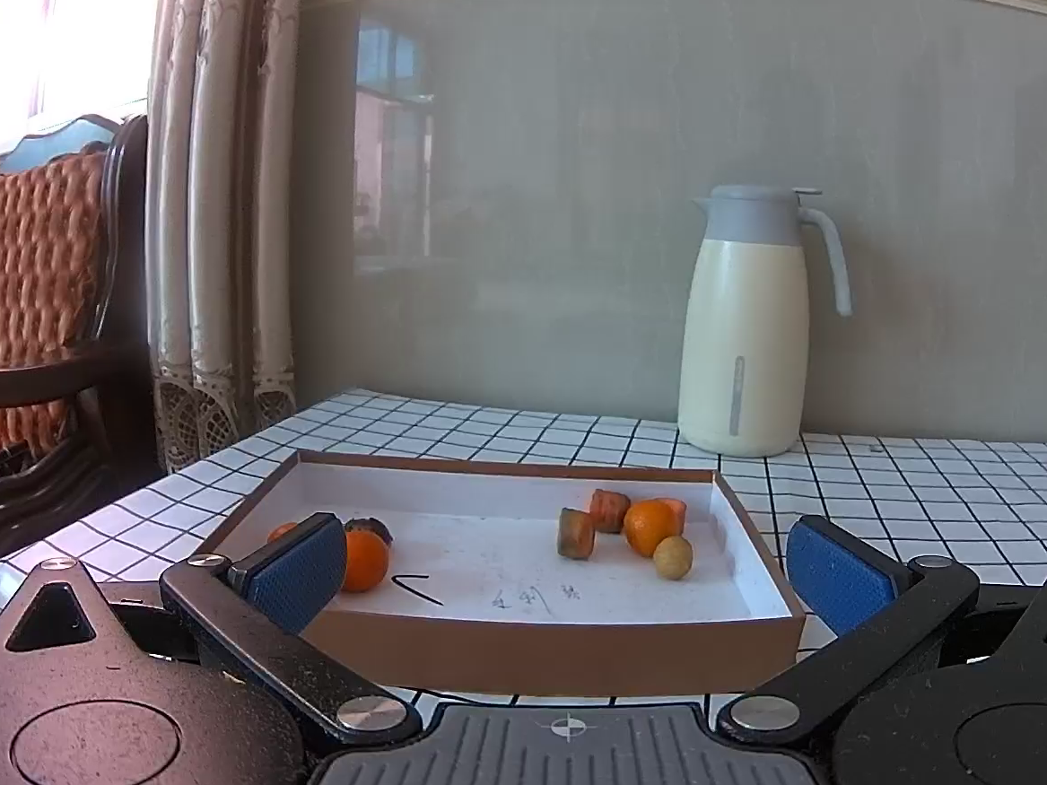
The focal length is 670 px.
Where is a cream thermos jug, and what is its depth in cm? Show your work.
Pixel: (743, 323)
Edge pixels: (751, 457), (784, 187)
Apparent size = sqrt((784 - 751)^2 + (457 - 187)^2) = 272 px
Physical size ≈ 27.6 cm
Distance = focal length * physical size / apparent size = 670 * 27.6 / 272 = 68.0 cm
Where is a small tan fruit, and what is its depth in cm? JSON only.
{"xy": [674, 556], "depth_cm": 42.3}
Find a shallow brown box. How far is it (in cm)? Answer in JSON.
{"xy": [571, 646], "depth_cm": 30.2}
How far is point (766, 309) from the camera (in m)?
0.642
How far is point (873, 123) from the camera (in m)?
0.696
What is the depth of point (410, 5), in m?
0.790
